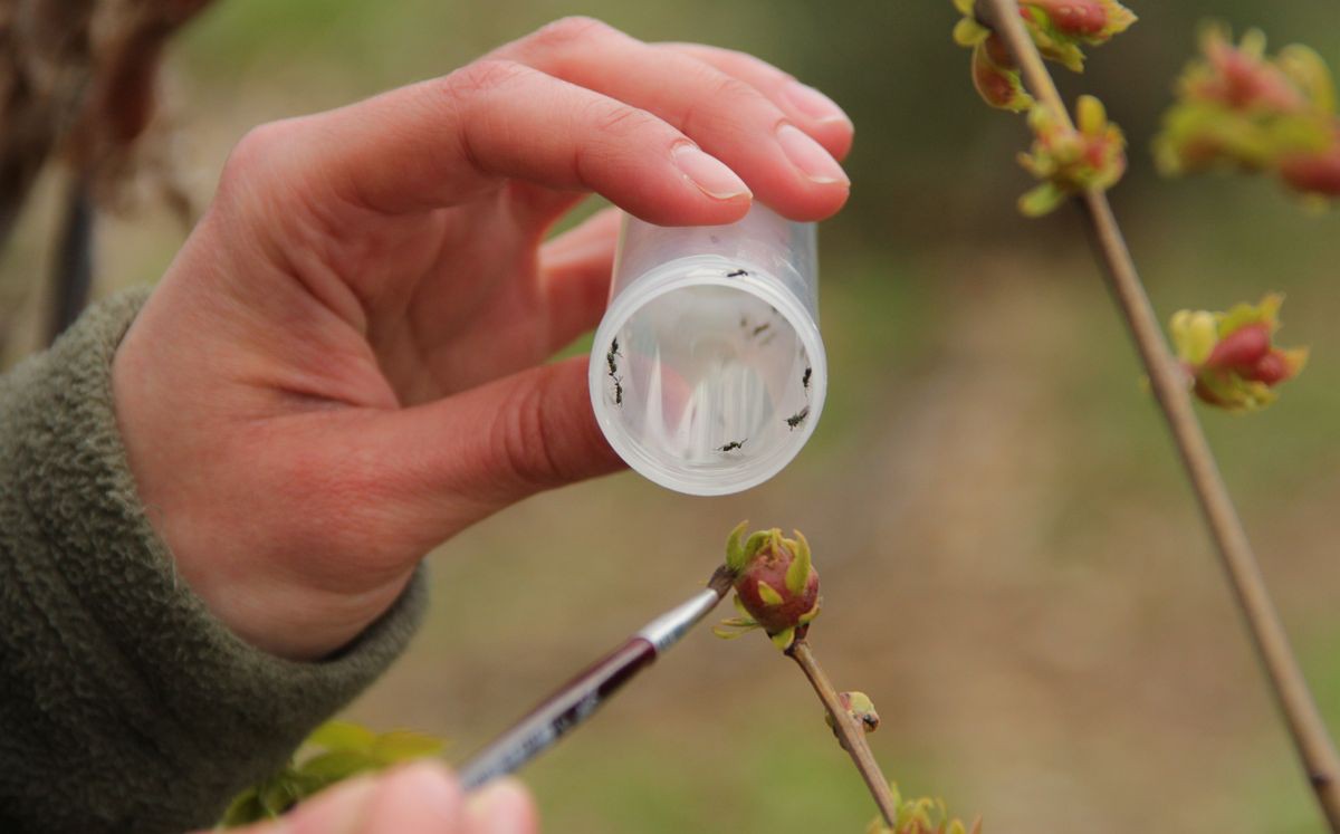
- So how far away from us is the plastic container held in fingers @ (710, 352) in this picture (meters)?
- 0.314 m
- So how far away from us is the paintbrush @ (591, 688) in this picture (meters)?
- 0.247 m
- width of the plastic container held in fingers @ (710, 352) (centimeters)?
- 3.7 cm
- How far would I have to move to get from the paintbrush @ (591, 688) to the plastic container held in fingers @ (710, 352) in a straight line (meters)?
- 0.083 m
